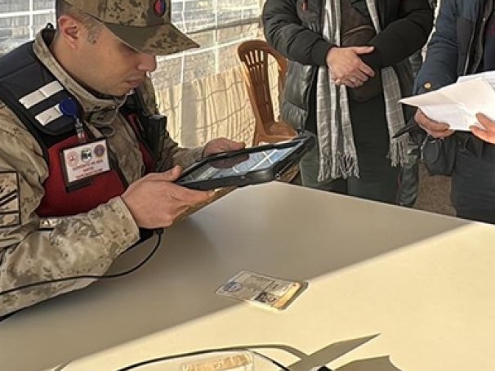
Measured from the camera, the closer of the plaid scarf at [337, 95] and the tablet computer is the tablet computer.
Seen from the camera, the papers in hand lies at a depth of 1.39 metres.
